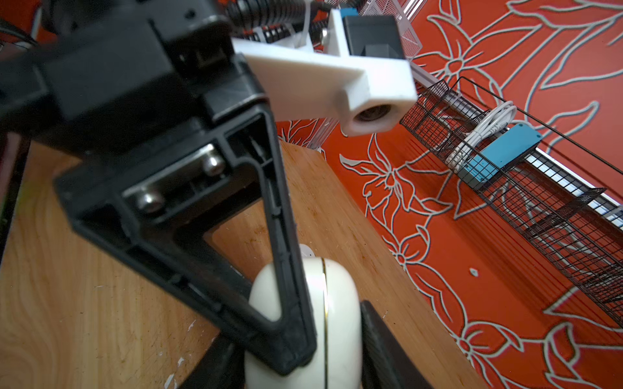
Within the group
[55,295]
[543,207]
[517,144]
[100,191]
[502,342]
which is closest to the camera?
[100,191]

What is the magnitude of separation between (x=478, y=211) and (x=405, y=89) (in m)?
0.607

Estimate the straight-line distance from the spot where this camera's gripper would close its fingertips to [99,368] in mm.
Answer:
219

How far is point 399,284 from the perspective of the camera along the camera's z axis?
1.844ft

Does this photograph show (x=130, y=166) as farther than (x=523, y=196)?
No

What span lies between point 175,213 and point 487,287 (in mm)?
707

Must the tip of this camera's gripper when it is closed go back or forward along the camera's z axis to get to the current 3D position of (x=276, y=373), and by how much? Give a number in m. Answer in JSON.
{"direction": "back", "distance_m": 0.025}

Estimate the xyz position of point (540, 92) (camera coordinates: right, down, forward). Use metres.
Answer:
(0.522, -0.197, 0.483)

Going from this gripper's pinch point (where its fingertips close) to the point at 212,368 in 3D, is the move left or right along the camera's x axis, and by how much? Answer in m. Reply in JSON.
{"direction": "left", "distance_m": 0.024}

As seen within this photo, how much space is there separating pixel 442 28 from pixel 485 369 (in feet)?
2.773

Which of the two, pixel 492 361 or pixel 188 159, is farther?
pixel 492 361

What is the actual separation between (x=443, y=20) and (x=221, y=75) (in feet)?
2.685

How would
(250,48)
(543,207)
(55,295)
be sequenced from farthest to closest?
(543,207)
(55,295)
(250,48)

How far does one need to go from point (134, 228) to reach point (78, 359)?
0.225 metres

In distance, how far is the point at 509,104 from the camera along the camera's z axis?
45.6 centimetres

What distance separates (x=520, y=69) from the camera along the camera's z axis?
0.507m

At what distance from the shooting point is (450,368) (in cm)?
46.0

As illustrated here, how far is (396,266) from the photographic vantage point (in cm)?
61.7

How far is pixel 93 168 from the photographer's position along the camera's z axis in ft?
0.210

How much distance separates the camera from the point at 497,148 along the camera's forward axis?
17.55 inches

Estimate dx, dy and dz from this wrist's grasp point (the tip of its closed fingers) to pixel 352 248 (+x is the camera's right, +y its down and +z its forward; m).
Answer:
(0.121, 0.091, 0.454)

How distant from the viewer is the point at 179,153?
64mm

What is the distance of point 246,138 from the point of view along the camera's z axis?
0.072 m

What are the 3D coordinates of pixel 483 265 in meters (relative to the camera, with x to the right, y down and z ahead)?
(0.444, 0.181, 0.539)

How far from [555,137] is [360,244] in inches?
18.47

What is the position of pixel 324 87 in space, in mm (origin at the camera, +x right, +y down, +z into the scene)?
(9, -45, 103)

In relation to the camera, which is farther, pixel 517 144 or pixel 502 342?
pixel 502 342
